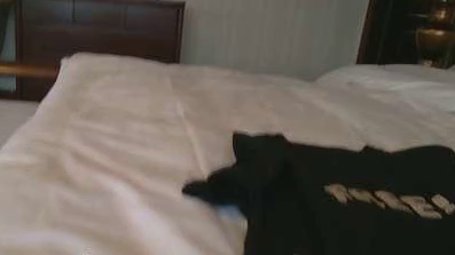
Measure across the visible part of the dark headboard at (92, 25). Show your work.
Actual size ~ 113.3 cm
Endpoints: (16, 25), (181, 26)
Apparent size = sqrt((181 - 16)**2 + (26 - 25)**2) = 165 px
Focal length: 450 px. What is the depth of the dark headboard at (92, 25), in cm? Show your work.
Distance = focal length * actual size / apparent size = 450 * 113.3 / 165 = 309.0 cm
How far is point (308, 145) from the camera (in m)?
0.778
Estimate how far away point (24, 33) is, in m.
3.086
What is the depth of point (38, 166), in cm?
57.8
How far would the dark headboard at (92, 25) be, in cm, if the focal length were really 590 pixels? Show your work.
Distance = focal length * actual size / apparent size = 590 * 113.3 / 165 = 405.1 cm
